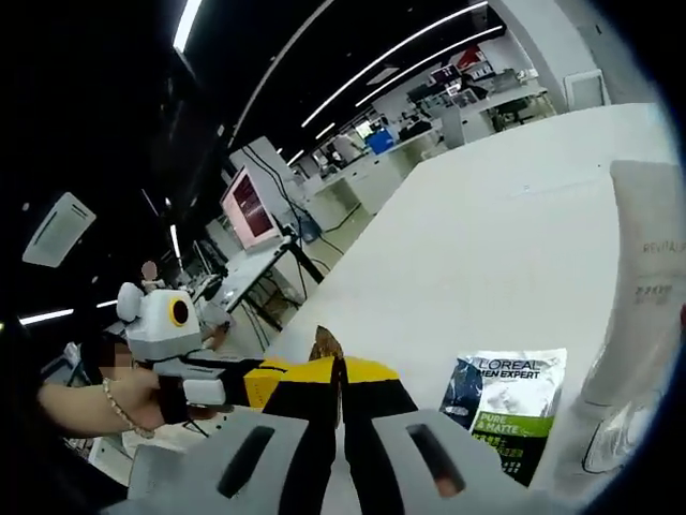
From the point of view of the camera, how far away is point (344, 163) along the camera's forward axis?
4.618 meters

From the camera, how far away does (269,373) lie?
14.2 cm

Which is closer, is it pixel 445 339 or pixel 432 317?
pixel 445 339

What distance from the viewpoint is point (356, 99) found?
15.335 ft

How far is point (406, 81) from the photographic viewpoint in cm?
410.7

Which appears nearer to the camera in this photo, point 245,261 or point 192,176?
point 192,176

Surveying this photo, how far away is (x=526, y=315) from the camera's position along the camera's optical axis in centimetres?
17.5

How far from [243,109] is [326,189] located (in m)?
2.063

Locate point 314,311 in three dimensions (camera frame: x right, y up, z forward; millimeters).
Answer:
(-54, -116, 485)

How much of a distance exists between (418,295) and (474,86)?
11.523 feet

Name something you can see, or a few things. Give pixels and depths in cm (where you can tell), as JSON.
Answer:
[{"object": "table", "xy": [482, 237], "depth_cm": 32.2}, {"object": "white tube", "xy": [643, 279]}, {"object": "packet", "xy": [324, 346]}]

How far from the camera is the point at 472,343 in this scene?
0.666 feet

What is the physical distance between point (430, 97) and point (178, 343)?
223.11 inches

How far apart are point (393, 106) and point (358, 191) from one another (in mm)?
3516

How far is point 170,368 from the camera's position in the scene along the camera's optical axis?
0.426 ft

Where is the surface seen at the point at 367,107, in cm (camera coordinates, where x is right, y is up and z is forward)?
(70.1, 381.7, 481.1)

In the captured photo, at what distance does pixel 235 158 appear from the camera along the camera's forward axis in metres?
4.132

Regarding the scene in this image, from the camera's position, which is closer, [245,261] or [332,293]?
[332,293]
